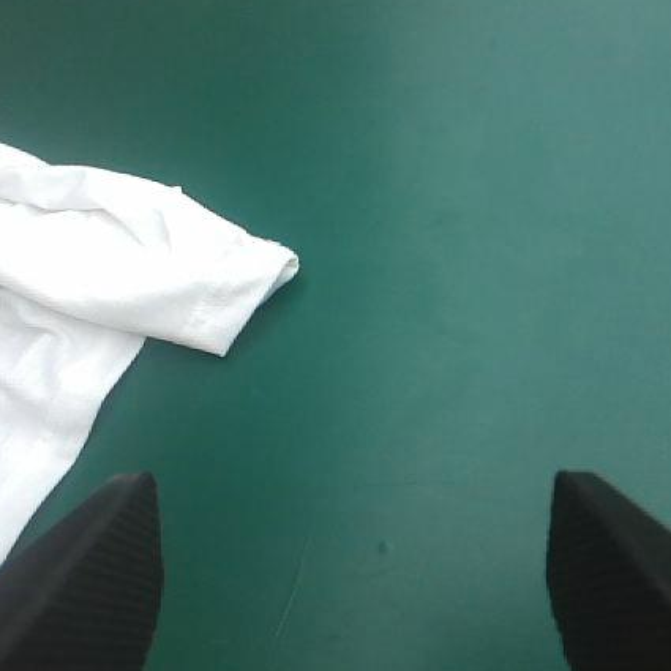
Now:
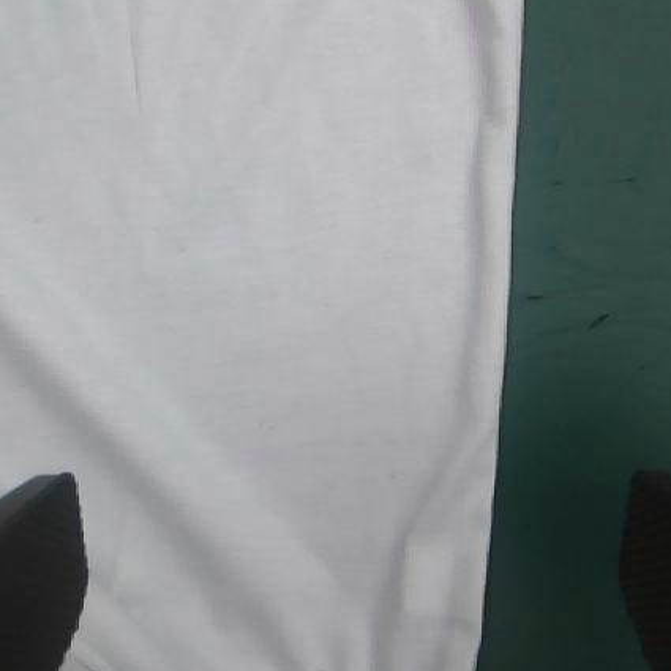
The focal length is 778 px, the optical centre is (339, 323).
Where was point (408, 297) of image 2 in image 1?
out of view
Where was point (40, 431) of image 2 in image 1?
out of view
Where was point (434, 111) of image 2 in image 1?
out of view
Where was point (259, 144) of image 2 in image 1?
out of view
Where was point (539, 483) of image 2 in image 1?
out of view
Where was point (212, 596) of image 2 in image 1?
out of view
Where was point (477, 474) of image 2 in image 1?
out of view
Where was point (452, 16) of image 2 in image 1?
out of view
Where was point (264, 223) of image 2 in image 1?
out of view
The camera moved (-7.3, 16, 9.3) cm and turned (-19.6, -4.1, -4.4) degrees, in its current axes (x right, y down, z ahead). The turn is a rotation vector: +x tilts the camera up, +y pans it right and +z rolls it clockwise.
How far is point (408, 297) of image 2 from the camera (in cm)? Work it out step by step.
Match in image 1: out of view, so can't triangulate
Estimated depth ≈ 23.7 cm
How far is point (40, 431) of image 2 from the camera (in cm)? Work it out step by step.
Match in image 1: out of view, so can't triangulate
Estimated depth ≈ 26.9 cm
